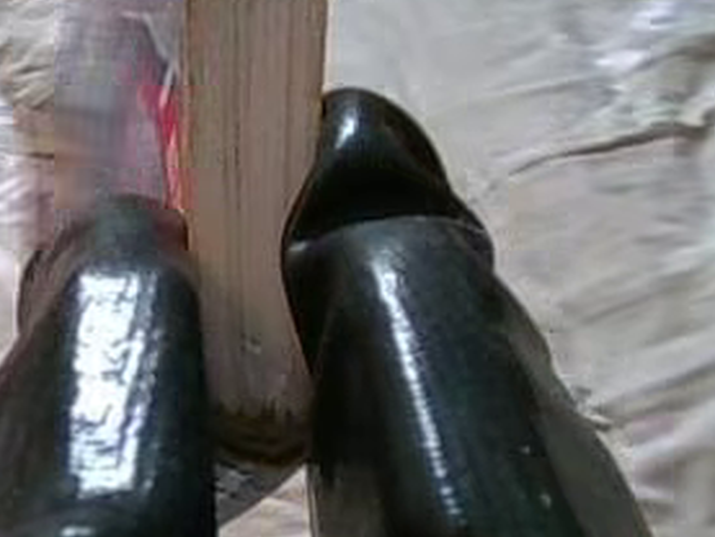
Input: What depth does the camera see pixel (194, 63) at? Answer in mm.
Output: ~76mm.
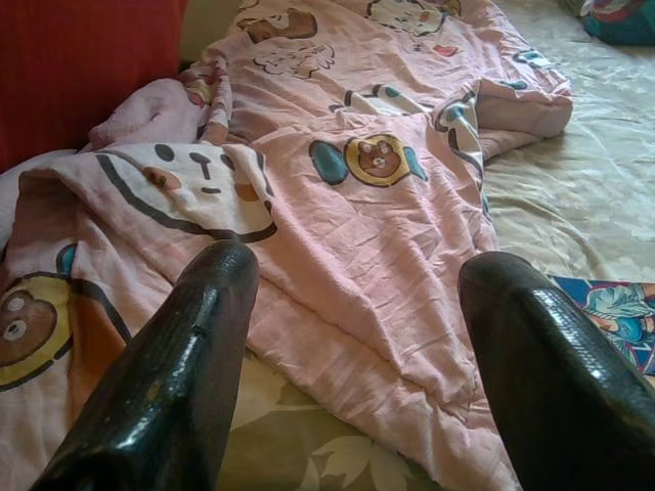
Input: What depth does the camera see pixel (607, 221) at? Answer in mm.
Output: ~515mm.
